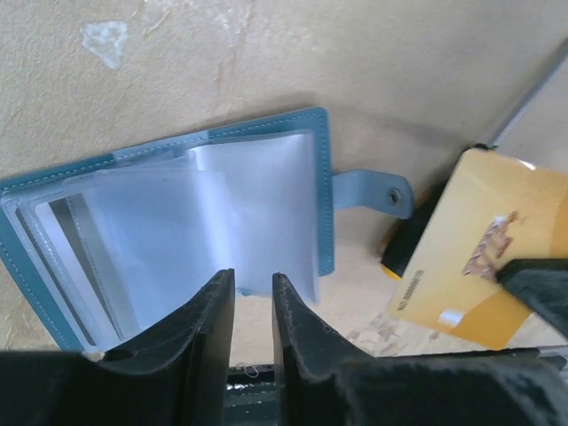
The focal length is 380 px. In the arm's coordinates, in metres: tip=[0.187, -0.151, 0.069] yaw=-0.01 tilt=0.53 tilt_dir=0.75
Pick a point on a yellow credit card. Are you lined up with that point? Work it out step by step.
Yellow credit card: pixel (485, 256)
Going straight down, the gripper lands at: (215, 219)
Gap right in the picture ≈ 0.088 m
Gap up in the picture ≈ 0.007 m, after correcting for the viewing angle (in raw pixels, the point is below the landing spot)
Picture right, in the arm's axes = (cos(yaw), sin(yaw)) = (cos(-0.01), sin(-0.01)) = (1.000, -0.010)
Picture up, in the arm's axes = (-sin(yaw), cos(yaw)) = (0.010, 1.000)
Move = gap right · picture right + gap up · picture up = 0.088 · (1.000, -0.010) + 0.007 · (0.010, 1.000) = (0.088, 0.006) m
Target = tip + move = (0.187, -0.151) + (0.088, 0.006) = (0.275, -0.145) m
Length of the move = √(0.088² + 0.006²) = 0.088 m
Lined up (within 0.02 m)? 0.088 ≥ 0.02, so no
